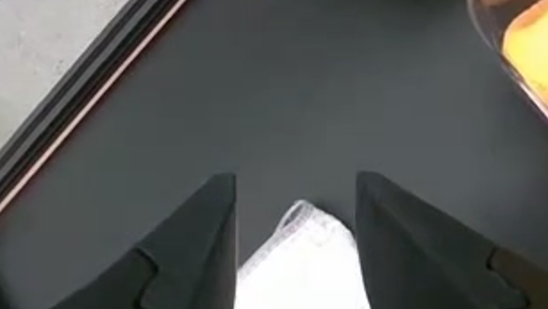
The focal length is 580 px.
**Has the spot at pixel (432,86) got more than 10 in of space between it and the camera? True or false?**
True

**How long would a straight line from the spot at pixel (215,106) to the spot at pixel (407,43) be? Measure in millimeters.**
133 mm

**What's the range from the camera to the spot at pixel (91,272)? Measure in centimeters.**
41.4 cm

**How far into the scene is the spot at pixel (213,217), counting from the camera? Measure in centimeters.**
8.5 cm

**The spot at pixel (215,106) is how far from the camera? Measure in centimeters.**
39.3 cm

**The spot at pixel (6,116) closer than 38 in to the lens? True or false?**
False

